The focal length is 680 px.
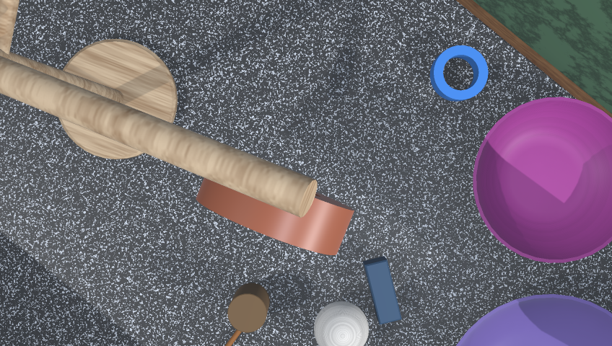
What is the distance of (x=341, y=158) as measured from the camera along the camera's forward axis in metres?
0.633

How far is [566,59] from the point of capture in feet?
4.669

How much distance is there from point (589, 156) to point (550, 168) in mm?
37

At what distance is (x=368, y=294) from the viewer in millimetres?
636

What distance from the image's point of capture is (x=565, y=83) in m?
1.507

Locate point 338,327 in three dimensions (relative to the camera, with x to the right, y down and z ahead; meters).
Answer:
(0.028, 0.134, 0.589)

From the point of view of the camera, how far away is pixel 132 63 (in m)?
0.618

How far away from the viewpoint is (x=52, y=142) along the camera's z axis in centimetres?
63.3

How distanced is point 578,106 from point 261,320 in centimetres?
33.4

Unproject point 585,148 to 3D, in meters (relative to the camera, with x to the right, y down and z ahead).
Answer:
(0.256, -0.023, 0.625)

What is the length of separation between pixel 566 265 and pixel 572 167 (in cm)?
9.2

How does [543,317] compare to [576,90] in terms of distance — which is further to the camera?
[576,90]

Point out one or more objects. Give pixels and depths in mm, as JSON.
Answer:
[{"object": "block", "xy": [382, 290], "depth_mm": 611}]

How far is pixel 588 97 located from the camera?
1508 millimetres

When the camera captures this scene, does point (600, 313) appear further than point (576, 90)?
No

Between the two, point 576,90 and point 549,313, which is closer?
point 549,313

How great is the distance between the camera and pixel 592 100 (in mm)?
1508

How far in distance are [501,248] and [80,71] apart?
41.9 cm
